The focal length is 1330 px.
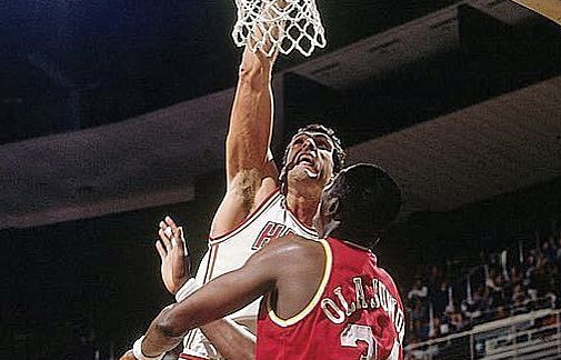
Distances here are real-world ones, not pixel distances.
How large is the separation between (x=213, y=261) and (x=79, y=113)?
13690mm

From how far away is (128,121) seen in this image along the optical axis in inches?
703

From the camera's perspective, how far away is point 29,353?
1981 centimetres

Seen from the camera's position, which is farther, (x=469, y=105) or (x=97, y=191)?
(x=97, y=191)

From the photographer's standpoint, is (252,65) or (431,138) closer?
(252,65)

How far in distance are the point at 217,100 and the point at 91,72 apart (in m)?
2.18

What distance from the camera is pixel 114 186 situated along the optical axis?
20166 millimetres

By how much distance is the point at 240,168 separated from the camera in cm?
513

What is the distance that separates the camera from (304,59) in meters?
16.2

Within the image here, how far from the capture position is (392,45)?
15.8 m

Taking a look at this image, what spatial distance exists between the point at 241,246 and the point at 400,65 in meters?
11.7

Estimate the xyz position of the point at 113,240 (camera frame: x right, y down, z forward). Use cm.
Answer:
(-258, 94, 2061)

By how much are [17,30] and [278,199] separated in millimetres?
12897

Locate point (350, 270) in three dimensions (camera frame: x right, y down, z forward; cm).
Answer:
(19, 24, 354)

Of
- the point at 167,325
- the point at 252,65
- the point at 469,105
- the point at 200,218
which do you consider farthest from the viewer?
the point at 200,218

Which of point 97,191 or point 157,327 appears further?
point 97,191

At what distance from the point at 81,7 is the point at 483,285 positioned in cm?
610

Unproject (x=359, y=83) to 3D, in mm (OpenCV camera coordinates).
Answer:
(1008, -1228, 16975)

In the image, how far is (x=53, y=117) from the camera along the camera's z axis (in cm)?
1874

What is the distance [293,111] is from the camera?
53.7ft

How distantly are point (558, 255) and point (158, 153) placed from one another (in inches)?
252

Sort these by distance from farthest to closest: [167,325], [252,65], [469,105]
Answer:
[469,105], [252,65], [167,325]

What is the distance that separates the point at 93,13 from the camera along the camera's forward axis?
665 inches
